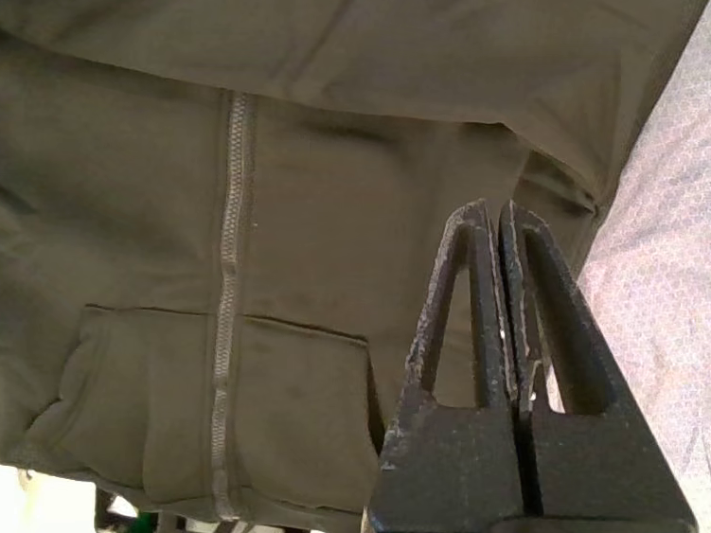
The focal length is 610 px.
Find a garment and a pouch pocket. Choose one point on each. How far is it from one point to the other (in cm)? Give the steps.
Garment: at (238, 80), depth ≈ 33.6 cm
Pouch pocket: at (120, 431), depth ≈ 41.1 cm
Offset across the image ≈ 24.1 cm
Depth offset = 41.1 - 33.6 = 7.5 cm
Distance = √(offset across the image² + depth offset²) = √(24.1² + 7.5²) = 25.2 cm
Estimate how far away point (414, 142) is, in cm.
35.3
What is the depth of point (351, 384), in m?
0.393
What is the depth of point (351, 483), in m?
0.414
